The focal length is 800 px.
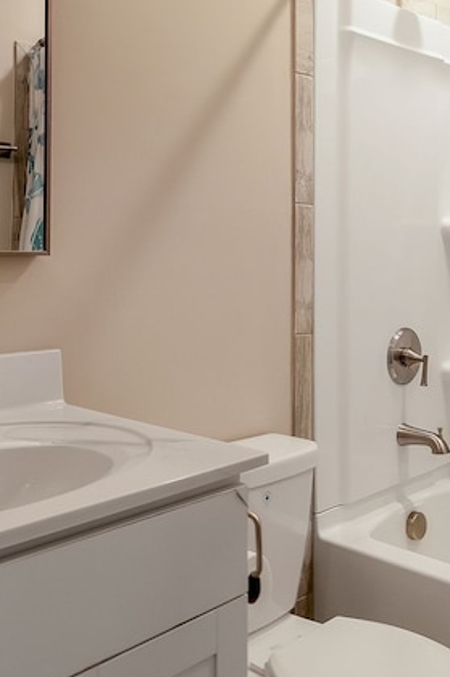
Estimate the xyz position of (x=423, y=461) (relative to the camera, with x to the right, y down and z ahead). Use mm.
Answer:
(597, 353, 2448)

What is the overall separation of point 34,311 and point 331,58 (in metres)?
1.07

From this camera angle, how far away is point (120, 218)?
165 cm

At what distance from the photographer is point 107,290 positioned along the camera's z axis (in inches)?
64.9

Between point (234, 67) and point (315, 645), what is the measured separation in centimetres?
124

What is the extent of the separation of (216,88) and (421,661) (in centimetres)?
124

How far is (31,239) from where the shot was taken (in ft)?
4.88

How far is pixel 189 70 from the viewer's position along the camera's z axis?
1736 millimetres

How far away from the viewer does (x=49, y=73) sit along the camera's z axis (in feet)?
4.87

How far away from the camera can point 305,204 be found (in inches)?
80.2

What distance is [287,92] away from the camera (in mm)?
1971

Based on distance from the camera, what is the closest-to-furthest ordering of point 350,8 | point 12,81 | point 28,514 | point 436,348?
point 28,514
point 12,81
point 350,8
point 436,348

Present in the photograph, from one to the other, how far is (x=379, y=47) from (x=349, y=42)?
14 centimetres

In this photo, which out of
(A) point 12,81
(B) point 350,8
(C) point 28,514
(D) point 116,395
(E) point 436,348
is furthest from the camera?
(E) point 436,348

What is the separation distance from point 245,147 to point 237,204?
14 centimetres

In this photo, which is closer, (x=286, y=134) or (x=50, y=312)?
(x=50, y=312)

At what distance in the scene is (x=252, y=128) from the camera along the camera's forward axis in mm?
1892

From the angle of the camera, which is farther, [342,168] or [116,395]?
[342,168]

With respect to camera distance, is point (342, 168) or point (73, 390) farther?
point (342, 168)

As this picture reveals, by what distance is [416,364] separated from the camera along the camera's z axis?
236 cm

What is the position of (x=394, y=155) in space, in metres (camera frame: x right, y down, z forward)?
(0.50, -0.54, 2.26)

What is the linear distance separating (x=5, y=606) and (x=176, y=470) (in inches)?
10.4

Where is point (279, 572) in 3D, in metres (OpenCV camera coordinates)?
(0.12, 0.48, 1.82)
